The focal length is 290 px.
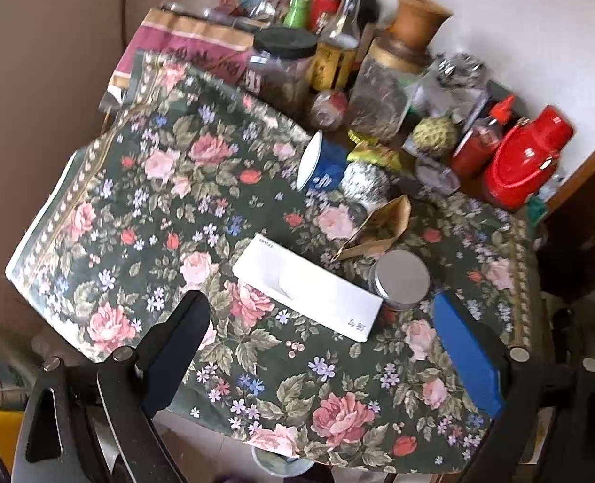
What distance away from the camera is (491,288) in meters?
0.336

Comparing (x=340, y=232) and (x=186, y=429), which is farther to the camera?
(x=186, y=429)

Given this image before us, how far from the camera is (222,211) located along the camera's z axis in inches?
13.69

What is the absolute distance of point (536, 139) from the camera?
304 mm

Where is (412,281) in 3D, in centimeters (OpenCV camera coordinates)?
(12.9, 4.7, 30.8)

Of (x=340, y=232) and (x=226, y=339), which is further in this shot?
(x=340, y=232)

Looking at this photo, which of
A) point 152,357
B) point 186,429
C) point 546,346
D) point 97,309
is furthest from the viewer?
point 186,429

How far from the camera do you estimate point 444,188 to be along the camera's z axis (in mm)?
395

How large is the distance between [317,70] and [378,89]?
0.126 meters

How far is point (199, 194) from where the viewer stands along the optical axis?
355 millimetres

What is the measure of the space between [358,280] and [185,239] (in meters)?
0.207

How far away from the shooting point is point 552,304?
111.8 centimetres

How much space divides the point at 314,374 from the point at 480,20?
2.453ft

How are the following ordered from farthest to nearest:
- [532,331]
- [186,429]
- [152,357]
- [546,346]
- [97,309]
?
[186,429]
[546,346]
[532,331]
[97,309]
[152,357]

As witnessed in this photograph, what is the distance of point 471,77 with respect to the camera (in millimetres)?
498

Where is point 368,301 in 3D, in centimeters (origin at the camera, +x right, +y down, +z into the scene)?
(7.3, 6.4, 29.5)

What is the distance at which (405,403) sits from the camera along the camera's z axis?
0.258 m

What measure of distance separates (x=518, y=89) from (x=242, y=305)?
78.4cm

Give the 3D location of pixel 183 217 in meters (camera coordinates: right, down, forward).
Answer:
(-0.141, -0.027, 0.336)

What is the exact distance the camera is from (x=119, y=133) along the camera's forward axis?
0.349 metres

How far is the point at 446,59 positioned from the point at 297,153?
17.27 inches

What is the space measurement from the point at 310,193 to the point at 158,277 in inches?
8.60
